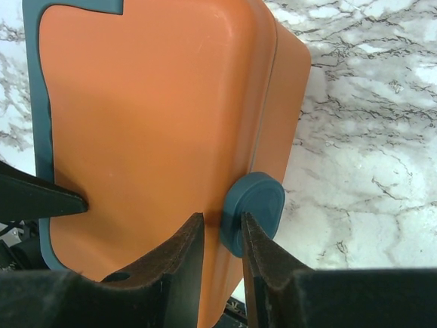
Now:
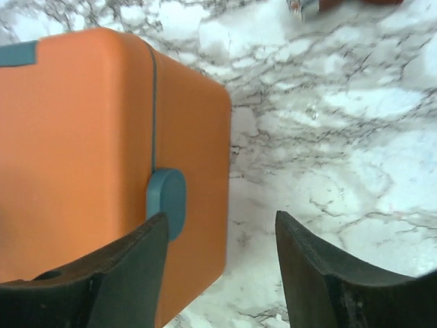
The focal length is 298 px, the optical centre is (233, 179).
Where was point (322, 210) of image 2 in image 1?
[384, 191]
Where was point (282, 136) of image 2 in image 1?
[355, 107]
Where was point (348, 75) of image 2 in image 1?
out of view
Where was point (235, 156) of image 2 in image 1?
[295, 121]
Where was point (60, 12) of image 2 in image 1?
out of view
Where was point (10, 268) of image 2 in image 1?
[70, 233]
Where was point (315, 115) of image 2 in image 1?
[400, 89]
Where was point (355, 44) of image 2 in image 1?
out of view
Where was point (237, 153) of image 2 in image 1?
[298, 119]
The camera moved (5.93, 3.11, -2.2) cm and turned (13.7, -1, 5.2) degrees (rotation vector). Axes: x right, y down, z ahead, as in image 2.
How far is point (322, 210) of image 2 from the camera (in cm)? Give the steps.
Same point in image 1: (384, 191)
Lens distortion: small
Without the rotation = (384, 191) rotated by (-13.7, 1, -5.2) degrees = (400, 250)
Parallax in x = 400 - 322 = 78 px
Pixels from centre = 400 - 233 = 167 px
Depth = (focal length * move right - pixels from centre * move ahead) / parallax = (298 * 5.93 - 167 * (-2.2)) / 78 = (1767.14 - (-367.4)) / 78 = 2134.54 / 78 = 27.4 cm
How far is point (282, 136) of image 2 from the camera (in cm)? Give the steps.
Same point in image 1: (355, 107)
Lens distortion: small
Without the rotation = (355, 107) rotated by (-13.7, 1, -5.2) degrees = (353, 169)
Parallax in x = 353 - 282 = 71 px
Pixels from centre = 353 - 233 = 120 px
Depth = (focal length * move right - pixels from centre * move ahead) / parallax = (298 * 5.93 - 120 * (-2.2)) / 71 = (1767.14 - (-264)) / 71 = 2031.14 / 71 = 28.6 cm
